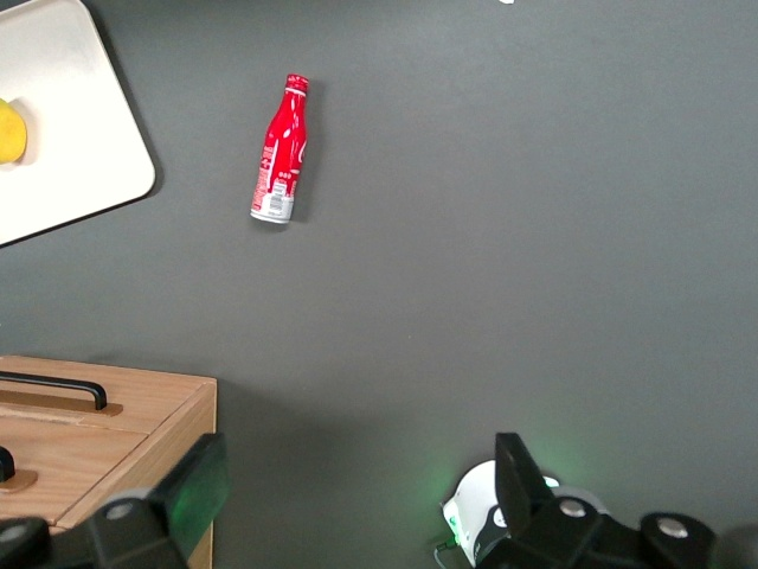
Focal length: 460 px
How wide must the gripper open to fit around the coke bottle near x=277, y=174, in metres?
Maybe 0.050 metres.
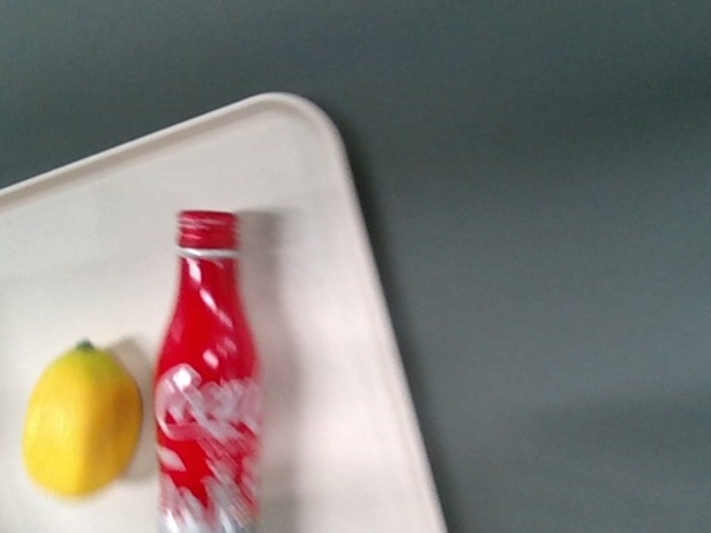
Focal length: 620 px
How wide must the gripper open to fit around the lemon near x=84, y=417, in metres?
Maybe 0.056 metres.
